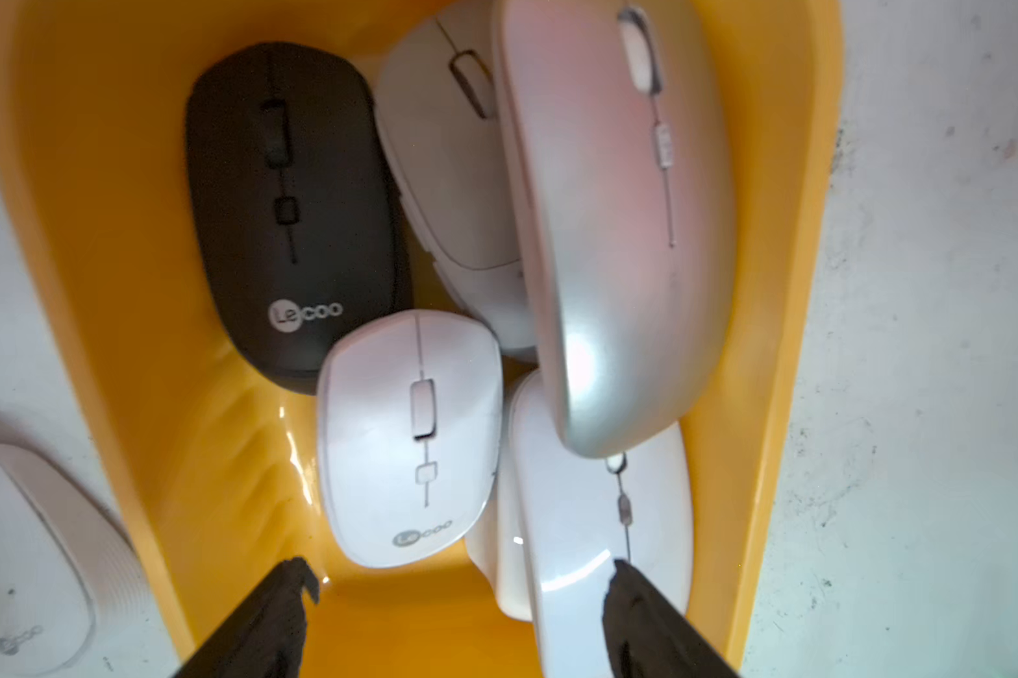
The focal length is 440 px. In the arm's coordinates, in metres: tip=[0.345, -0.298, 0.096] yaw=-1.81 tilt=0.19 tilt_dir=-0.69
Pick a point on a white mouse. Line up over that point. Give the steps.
White mouse: at (440, 134)
Going straight down, the gripper lands at: (442, 487)
Error right in the image ≈ 0.001 m
Error up in the image ≈ 0.092 m
Image right, in the arm's axes = (cos(yaw), sin(yaw)) = (cos(-1.81), sin(-1.81)) = (-0.237, -0.972)
Image up, in the arm's axes = (-sin(yaw), cos(yaw)) = (0.972, -0.237)
Move = error right × image right + error up × image up = 0.001 × (-0.237, -0.972) + 0.092 × (0.972, -0.237) = (0.089, -0.023) m
Target = tip + move = (0.345, -0.298) + (0.089, -0.023) = (0.434, -0.321) m
Distance to move = √(0.089² + (-0.023)²) = 0.092 m
Lined up before the move (within 0.02 m)? 0.092 ≥ 0.02, so no
